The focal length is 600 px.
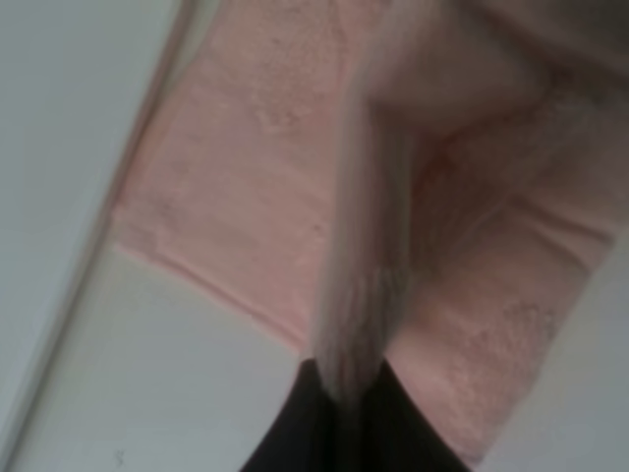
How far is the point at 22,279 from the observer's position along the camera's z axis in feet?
0.716

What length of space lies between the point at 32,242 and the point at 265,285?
0.089 meters

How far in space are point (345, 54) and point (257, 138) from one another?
3.8cm

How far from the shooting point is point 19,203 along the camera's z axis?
22.2 cm

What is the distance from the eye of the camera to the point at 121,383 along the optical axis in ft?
0.688

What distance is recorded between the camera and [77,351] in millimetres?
211

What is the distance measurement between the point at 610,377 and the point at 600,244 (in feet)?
0.140

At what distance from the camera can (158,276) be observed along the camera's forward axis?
0.208m

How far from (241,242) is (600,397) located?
12.4 centimetres

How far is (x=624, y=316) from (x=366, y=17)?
0.120 meters

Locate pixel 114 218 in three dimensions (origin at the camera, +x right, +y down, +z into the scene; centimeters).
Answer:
(-6.9, -0.5, 20.7)

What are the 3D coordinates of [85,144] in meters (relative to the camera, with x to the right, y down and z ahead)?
(-0.082, -0.032, 0.215)

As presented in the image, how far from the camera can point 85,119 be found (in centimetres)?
21.5

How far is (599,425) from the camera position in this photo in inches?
7.40

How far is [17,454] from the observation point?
0.218 meters

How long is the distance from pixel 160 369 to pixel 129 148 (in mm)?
77

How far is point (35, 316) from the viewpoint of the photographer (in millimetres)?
215

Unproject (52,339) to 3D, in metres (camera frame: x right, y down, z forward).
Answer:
(-0.092, 0.038, 0.213)
